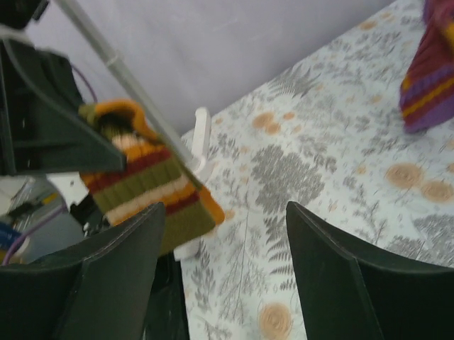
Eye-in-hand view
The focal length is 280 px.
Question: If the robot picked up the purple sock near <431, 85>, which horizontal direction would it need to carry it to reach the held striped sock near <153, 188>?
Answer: Left.

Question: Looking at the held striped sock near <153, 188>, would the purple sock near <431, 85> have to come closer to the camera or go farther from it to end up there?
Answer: Closer.

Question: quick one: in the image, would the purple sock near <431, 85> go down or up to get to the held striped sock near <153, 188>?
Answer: Down.

